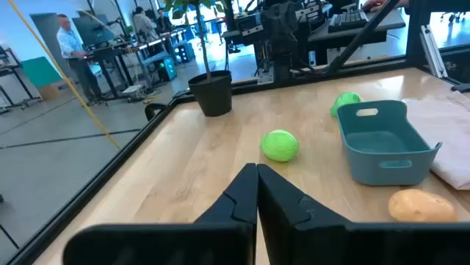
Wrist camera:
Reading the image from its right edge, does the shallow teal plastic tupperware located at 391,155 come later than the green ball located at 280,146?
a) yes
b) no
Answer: b
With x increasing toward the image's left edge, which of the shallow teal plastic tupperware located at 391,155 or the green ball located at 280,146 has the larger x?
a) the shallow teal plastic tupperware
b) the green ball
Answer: b
